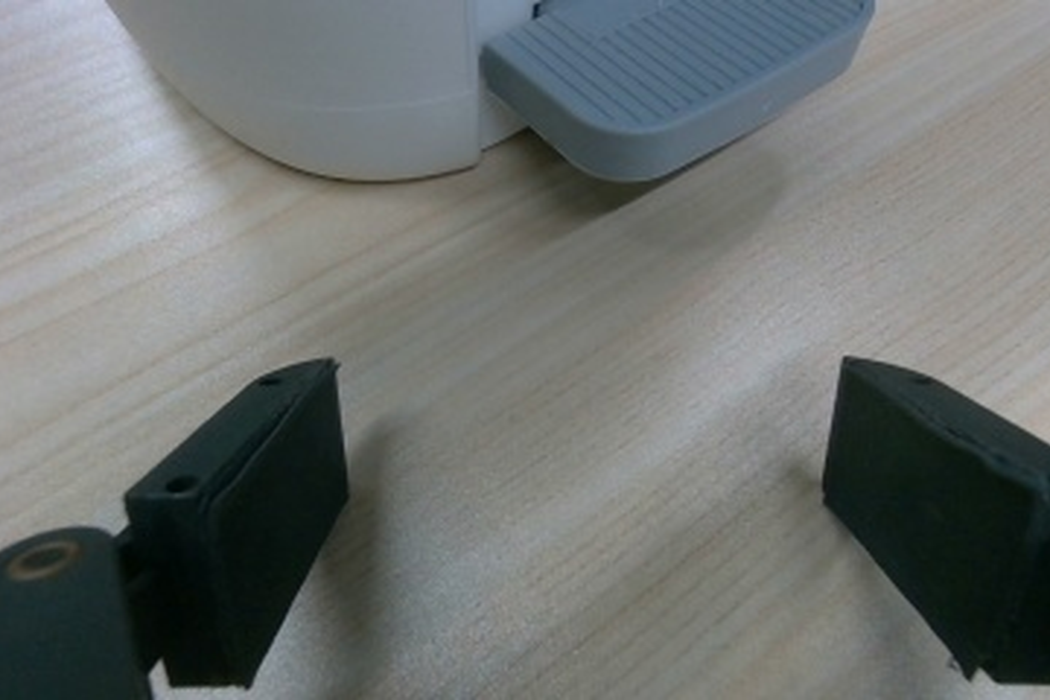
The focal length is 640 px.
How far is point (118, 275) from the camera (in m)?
0.126
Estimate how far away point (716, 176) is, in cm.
14.2
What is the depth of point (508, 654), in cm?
9.4
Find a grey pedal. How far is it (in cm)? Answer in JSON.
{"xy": [678, 74], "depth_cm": 10.9}
